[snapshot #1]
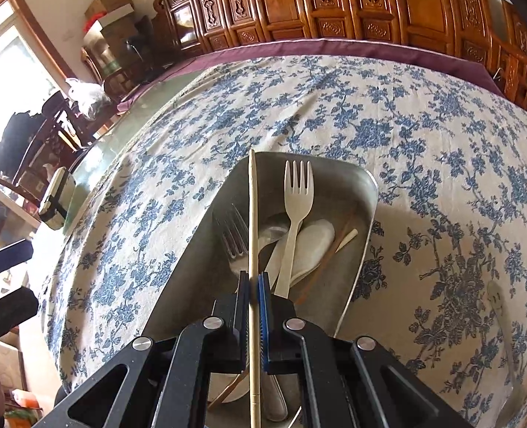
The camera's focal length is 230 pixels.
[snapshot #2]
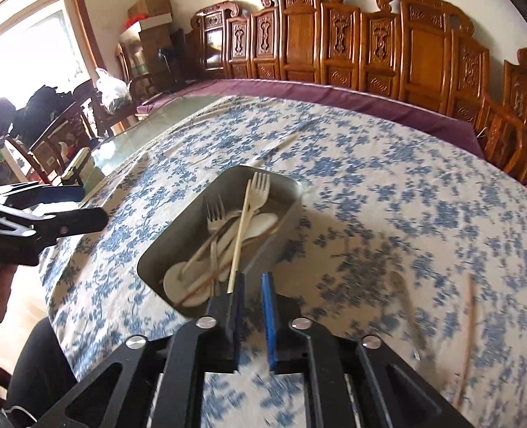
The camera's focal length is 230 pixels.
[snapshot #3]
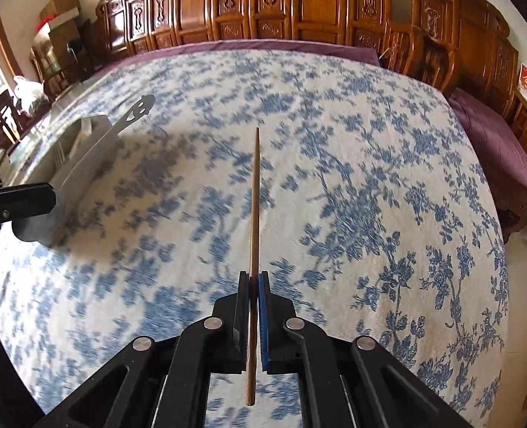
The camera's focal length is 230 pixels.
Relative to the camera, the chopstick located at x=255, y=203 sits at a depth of 15 centimetres.
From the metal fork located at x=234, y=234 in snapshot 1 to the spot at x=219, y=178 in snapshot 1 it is 11 centimetres.
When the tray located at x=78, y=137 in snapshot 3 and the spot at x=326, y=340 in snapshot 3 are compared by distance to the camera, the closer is the spot at x=326, y=340 in snapshot 3.
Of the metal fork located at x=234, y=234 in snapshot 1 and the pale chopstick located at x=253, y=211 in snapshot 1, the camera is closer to the pale chopstick.
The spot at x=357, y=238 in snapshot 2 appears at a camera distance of 28 centimetres.
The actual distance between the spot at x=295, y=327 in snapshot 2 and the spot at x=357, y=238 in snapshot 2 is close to 23 centimetres.
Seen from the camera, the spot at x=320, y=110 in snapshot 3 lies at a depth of 29 centimetres.
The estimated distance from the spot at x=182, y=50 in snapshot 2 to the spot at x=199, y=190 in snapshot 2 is 180 centimetres.
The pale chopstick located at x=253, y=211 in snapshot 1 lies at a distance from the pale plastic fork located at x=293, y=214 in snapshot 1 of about 4 centimetres.
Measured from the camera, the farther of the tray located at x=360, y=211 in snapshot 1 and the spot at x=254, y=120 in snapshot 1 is the spot at x=254, y=120 in snapshot 1.
